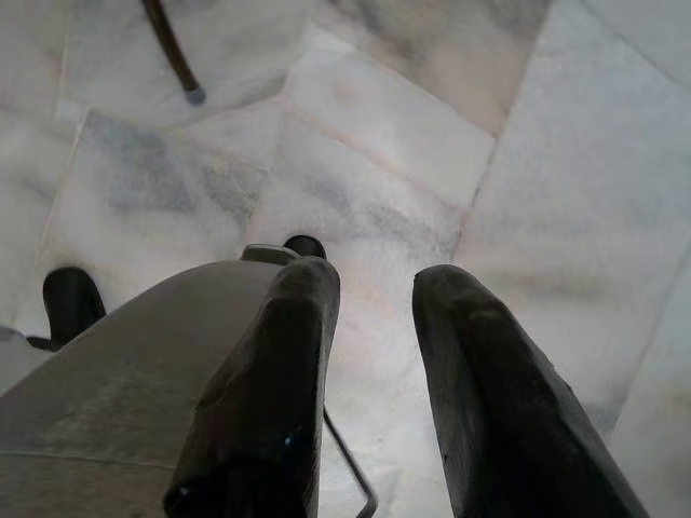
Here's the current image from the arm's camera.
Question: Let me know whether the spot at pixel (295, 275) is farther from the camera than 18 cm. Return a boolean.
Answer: False

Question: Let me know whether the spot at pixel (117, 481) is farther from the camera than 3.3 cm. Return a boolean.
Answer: True

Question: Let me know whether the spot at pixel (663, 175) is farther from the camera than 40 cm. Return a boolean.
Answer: True

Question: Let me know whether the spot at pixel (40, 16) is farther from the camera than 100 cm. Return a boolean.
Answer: False

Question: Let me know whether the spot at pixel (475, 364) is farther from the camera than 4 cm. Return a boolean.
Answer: True

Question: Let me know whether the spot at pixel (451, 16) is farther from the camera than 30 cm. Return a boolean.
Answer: True

